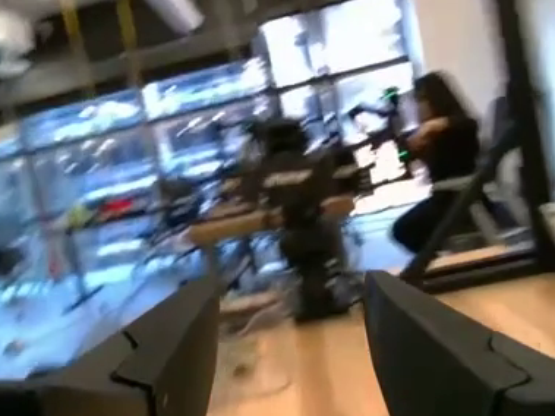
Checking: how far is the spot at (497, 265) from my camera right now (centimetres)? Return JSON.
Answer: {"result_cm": 79.8}
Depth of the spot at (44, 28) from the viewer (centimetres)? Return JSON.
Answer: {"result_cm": 441.2}
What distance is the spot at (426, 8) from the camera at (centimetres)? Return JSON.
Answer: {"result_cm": 379.5}
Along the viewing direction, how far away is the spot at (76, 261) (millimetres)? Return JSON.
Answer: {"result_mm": 4556}
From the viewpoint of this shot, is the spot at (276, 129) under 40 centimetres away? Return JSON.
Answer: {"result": false}
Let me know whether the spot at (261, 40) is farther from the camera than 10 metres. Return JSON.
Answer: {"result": false}
